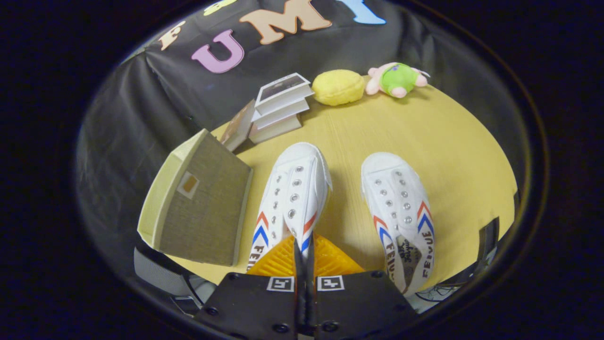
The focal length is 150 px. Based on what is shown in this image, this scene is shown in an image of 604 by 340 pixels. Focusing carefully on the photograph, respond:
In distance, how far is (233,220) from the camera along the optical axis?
281 mm

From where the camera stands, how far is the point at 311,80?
2.137 ft

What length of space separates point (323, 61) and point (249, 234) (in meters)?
0.83

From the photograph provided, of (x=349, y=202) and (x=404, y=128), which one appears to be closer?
(x=349, y=202)

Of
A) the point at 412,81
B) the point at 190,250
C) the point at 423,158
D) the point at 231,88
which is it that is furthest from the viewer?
the point at 231,88

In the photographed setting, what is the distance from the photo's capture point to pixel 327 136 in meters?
0.35

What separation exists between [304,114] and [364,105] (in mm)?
186

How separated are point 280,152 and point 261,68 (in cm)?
61.8

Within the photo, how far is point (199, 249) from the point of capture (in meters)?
0.18

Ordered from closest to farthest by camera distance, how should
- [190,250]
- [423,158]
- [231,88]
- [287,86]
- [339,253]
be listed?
[339,253]
[190,250]
[423,158]
[287,86]
[231,88]

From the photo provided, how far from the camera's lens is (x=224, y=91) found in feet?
2.19

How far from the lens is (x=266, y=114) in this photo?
378mm

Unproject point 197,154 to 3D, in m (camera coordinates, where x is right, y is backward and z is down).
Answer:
(-0.194, -0.224, -0.045)

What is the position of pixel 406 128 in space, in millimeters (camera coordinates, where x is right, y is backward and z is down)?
(225, -277, -121)

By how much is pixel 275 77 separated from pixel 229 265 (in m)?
0.89

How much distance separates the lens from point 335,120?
14.73 inches

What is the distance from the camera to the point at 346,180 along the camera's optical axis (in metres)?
0.27

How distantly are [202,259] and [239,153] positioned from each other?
37.0cm

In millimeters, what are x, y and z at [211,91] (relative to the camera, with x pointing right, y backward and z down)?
(-554, -642, -566)

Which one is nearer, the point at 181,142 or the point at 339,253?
the point at 339,253

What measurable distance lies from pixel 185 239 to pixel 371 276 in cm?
24.9

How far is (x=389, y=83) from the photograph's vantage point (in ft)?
0.99

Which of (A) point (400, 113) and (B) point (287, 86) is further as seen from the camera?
(B) point (287, 86)
